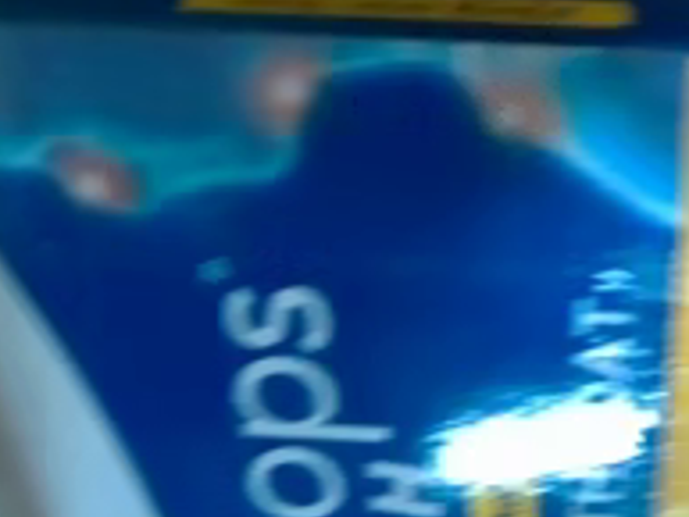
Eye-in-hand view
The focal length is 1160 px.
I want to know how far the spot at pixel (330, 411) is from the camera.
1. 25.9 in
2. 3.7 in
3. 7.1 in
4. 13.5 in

2.

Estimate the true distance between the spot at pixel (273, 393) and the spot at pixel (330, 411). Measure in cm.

0.5 cm

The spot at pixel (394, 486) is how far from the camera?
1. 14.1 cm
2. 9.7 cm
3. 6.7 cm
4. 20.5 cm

2.

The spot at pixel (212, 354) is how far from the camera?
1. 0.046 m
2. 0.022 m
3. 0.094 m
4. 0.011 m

3.

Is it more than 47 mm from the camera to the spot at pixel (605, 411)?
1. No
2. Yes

2.

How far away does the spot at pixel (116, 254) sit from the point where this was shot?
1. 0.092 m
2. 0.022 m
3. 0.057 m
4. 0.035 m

1.

